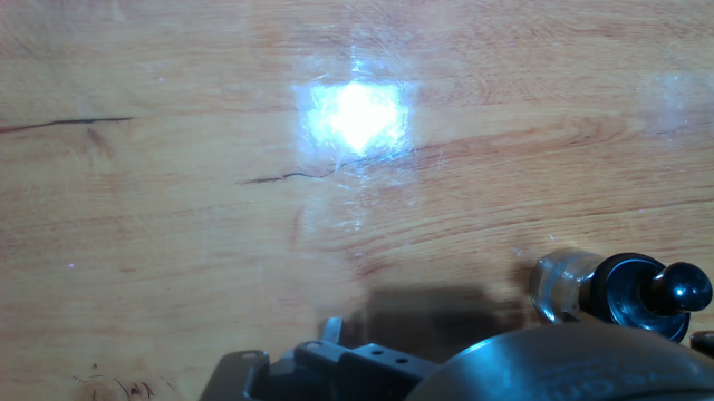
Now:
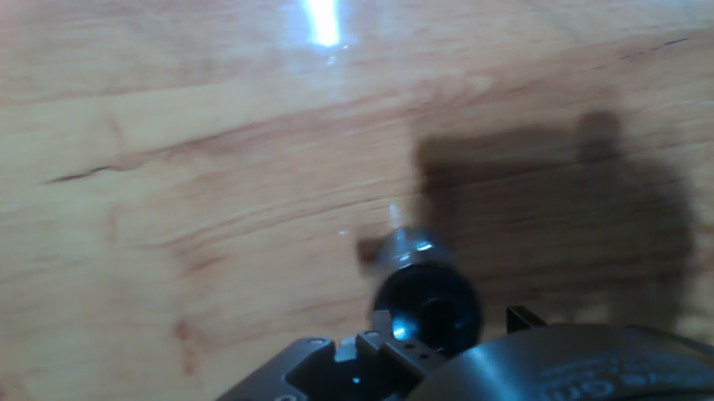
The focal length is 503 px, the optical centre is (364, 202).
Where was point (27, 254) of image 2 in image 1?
[208, 249]
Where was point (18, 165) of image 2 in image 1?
[220, 166]
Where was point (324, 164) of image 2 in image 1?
[492, 184]
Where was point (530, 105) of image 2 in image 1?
[677, 145]
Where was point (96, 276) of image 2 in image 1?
[269, 275]
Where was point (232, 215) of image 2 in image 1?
[404, 225]
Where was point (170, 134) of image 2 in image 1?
[360, 148]
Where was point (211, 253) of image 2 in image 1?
[380, 260]
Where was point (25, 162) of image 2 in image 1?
[226, 163]
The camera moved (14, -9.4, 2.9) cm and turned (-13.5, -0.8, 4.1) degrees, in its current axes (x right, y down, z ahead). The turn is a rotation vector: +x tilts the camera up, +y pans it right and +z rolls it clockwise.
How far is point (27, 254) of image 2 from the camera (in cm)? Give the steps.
Same point in image 1: (208, 249)
Lens distortion: small
Corrected for the turn = (208, 249) rotated by (13.5, 0.8, -4.1) degrees = (215, 141)
Parallax in x = 215 − 27 = 188 px
Pixels from centre = 215 − 364 = -149 px
Depth = (focal length × move right − pixels from centre × move ahead) ÷ parallax = (503 × 14 − (-149) × 2.9) ÷ 188 = (7042 − (-432.1)) ÷ 188 = 7474.1 ÷ 188 = 39.8 cm
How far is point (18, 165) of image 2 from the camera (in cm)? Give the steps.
Same point in image 1: (220, 166)
Lens distortion: small
Corrected for the turn = (220, 166) rotated by (13.5, 0.8, -4.1) degrees = (215, 54)
Parallax in x = 215 − 18 = 197 px
Pixels from centre = 215 − 364 = -149 px
Depth = (focal length × move right − pixels from centre × move ahead) ÷ parallax = (503 × 14 − (-149) × 2.9) ÷ 197 = (7042 − (-432.1)) ÷ 197 = 7474.1 ÷ 197 = 37.9 cm
